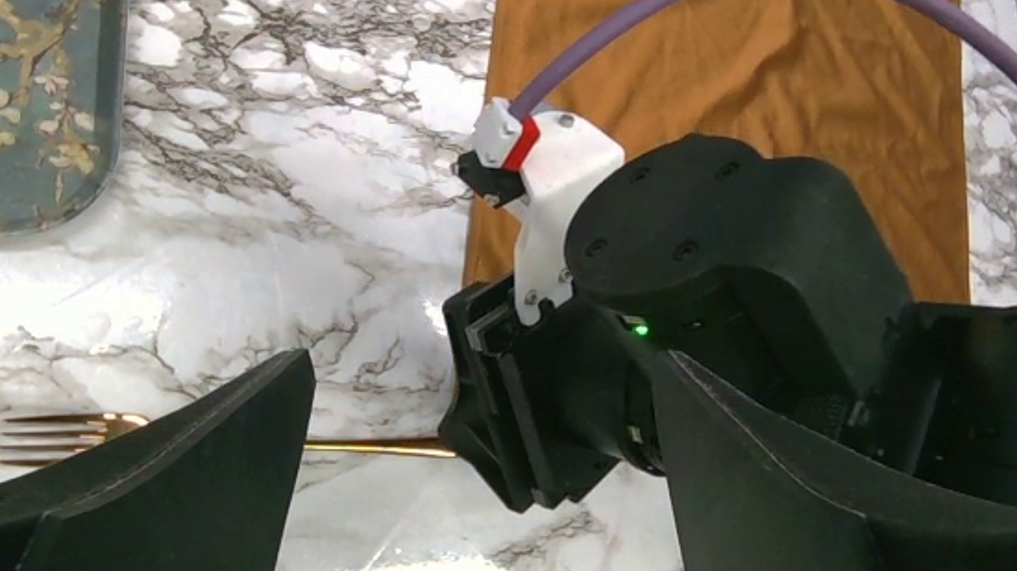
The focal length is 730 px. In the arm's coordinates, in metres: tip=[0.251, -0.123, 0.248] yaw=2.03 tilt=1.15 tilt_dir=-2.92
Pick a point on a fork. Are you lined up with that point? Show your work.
Fork: pixel (65, 437)
Where the gripper would land if it went straight down: (271, 408)
Gap right in the image ≈ -0.086 m
Gap up in the image ≈ -0.013 m
Image right, in the arm's axes = (cos(yaw), sin(yaw)) = (cos(2.03), sin(2.03)) = (-0.443, 0.896)
Image up, in the arm's axes = (-sin(yaw), cos(yaw)) = (-0.896, -0.443)
Move = gap right × image right + gap up × image up = -0.086 × (-0.443, 0.896) + (-0.013) × (-0.896, -0.443) = (0.050, -0.071) m
New position = tip + move = (0.251, -0.123) + (0.050, -0.071) = (0.301, -0.194) m
Distance to move = √(0.050² + (-0.071)²) = 0.087 m
Lined up (within 0.02 m)? 0.087 ≥ 0.02, so no
